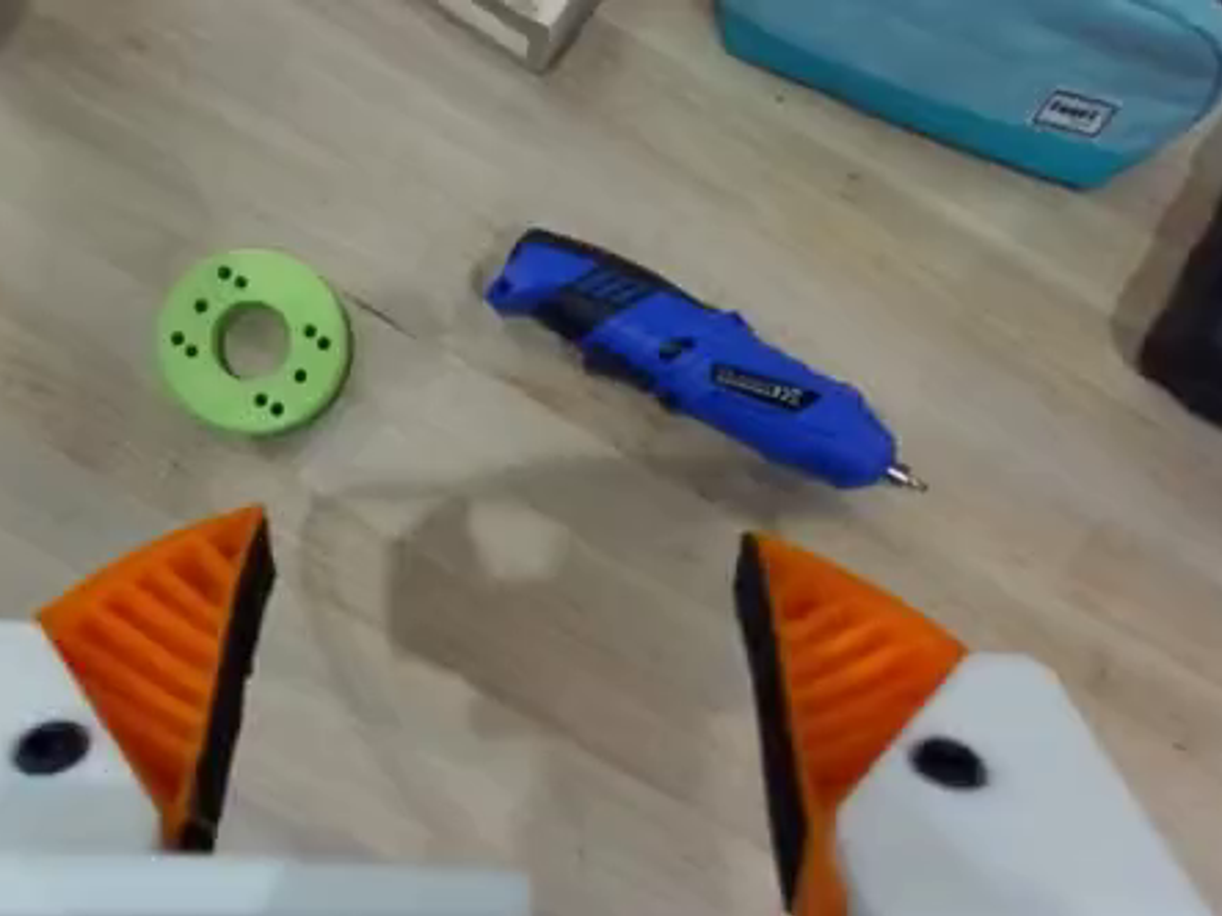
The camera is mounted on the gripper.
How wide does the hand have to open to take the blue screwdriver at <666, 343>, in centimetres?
5.0 centimetres

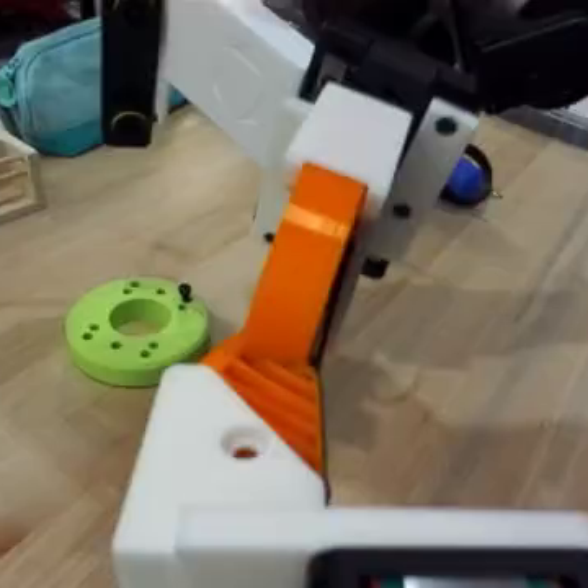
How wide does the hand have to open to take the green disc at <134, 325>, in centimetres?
8.5 centimetres

